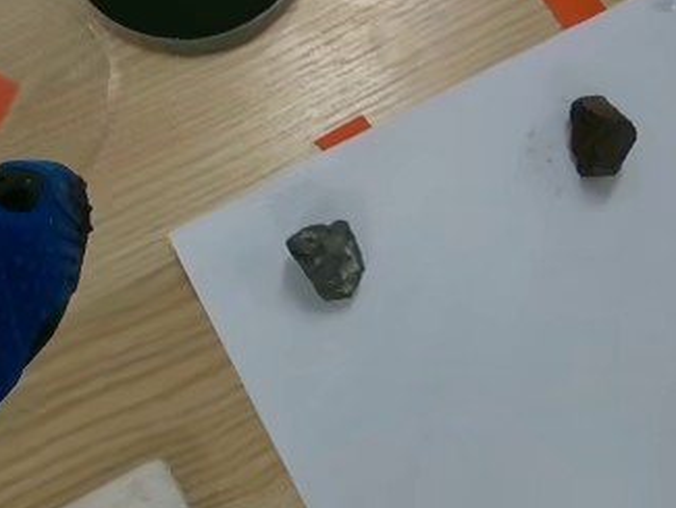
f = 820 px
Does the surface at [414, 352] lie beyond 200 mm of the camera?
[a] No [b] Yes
[b]
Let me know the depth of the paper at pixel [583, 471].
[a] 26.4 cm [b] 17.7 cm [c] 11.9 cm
[a]
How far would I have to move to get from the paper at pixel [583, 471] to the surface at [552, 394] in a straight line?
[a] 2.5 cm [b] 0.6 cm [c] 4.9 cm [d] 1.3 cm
[a]
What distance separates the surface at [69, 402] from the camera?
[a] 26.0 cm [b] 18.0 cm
[a]
